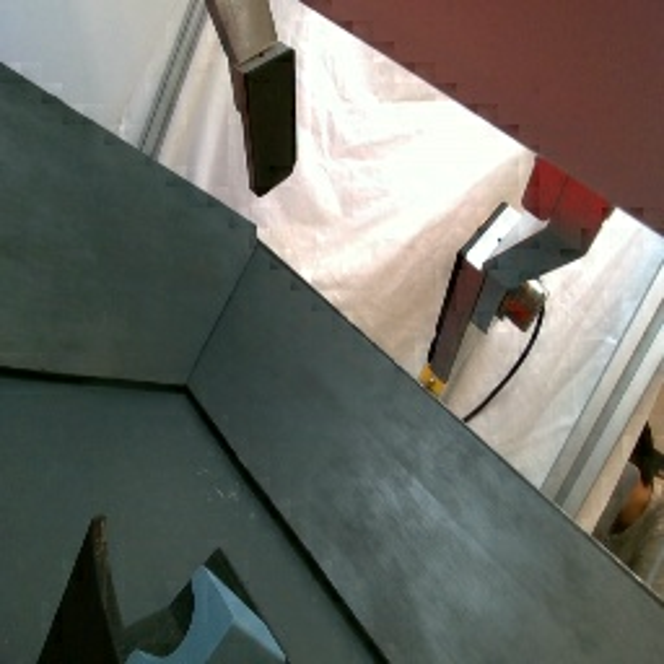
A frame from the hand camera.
Which one's further back, the surface at (50, 592) or the surface at (520, 545)?
Answer:
the surface at (520, 545)
Which of the two, the surface at (610, 403) or the surface at (35, 237), is further from the camera?
Answer:
the surface at (610, 403)
Is it the surface at (118, 621) or the surface at (390, 501) that's closer to the camera?
Answer:
the surface at (118, 621)
How far into the scene is the surface at (258, 587), counting from the camera (centimetres)?
Answer:
approx. 32.1 centimeters
Give me the direct distance from the surface at (390, 501) to the surface at (35, 237). Use centimetres.
Answer:
approx. 37.6 centimeters
Distance, the surface at (118, 621) to the surface at (258, 587) (centimetres)?
Answer:
approx. 16.8 centimeters
